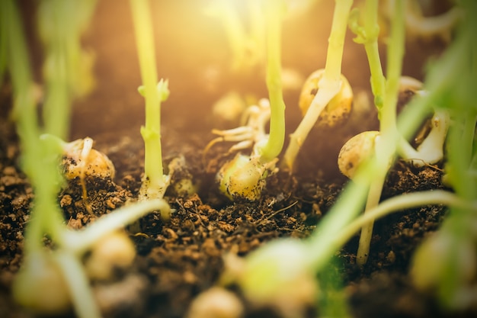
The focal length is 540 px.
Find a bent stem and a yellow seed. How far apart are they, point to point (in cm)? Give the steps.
Bent stem: pixel (401, 207), depth ≈ 6.5 cm
Yellow seed: pixel (333, 106), depth ≈ 8.3 cm
Offset across the image ≈ 1.5 cm
Depth offset = 8.3 − 6.5 = 1.8 cm
Total distance = √(offset across the image² + depth offset²) = √(1.5² + 1.8²) = 2.3 cm
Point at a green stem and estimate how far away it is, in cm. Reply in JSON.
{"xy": [111, 224], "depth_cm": 6.3}
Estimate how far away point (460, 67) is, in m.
0.061
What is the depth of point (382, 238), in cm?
7.7
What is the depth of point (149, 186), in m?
0.078
